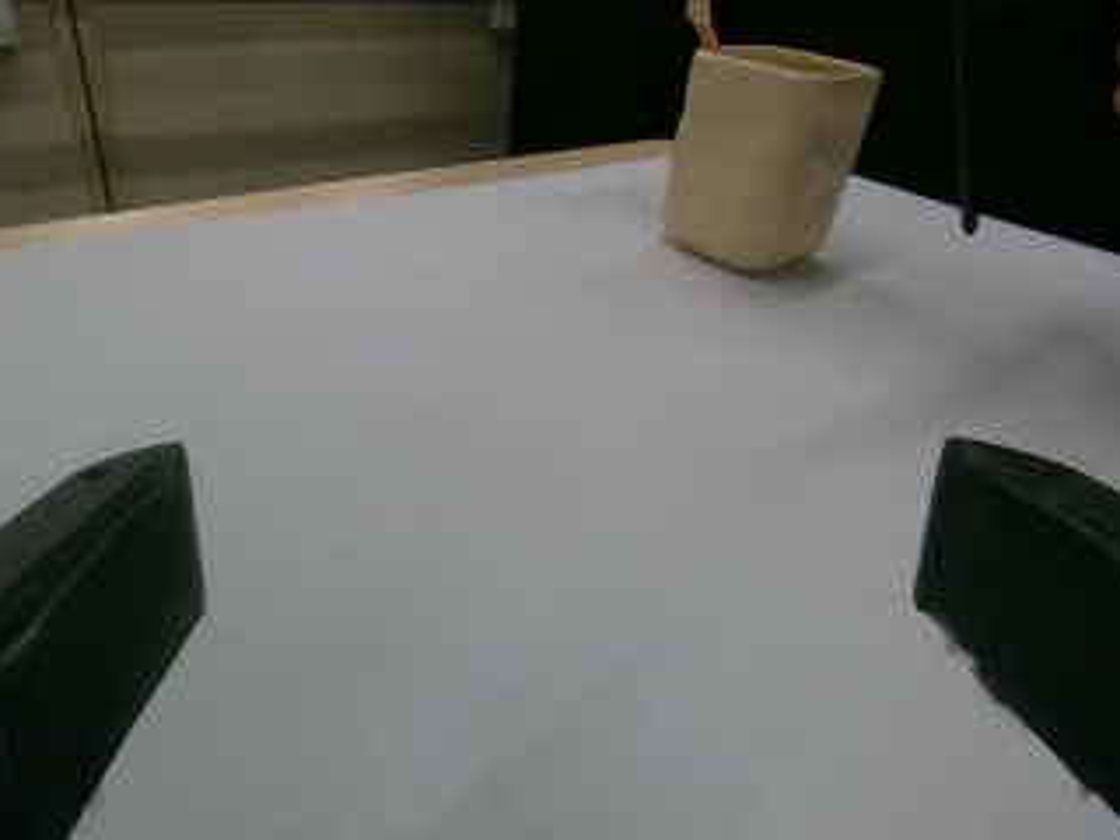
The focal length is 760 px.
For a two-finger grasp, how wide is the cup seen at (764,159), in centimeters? 9.6
